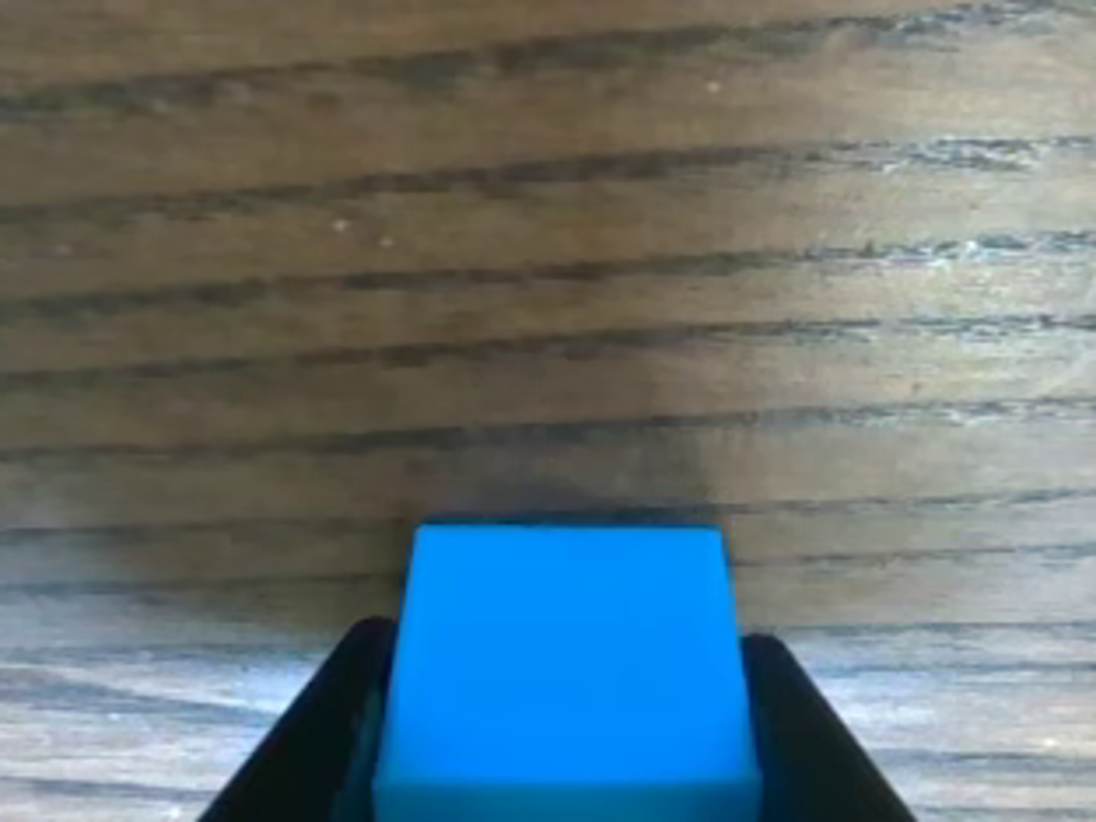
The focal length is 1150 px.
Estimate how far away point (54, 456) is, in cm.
9.4
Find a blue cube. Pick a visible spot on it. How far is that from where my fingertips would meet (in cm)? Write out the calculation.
Where the fingertips would meet: at (573, 680), depth ≈ 9.8 cm
Blue cube: at (572, 781), depth ≈ 7.4 cm
Ahead = object depth - fingertip depth = 7.4 - 9.8 = -2.4 cm
Right of the fingertips ≈ 0.0 cm
Down from the fingertips ≈ 0.0 cm
Distance = sqrt(ahead^2 + right^2 + down^2) = sqrt((-2.4)^2 + 0.0^2 + 0.0^2) = 2.4 cm
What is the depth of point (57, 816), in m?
0.115
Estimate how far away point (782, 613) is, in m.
0.103
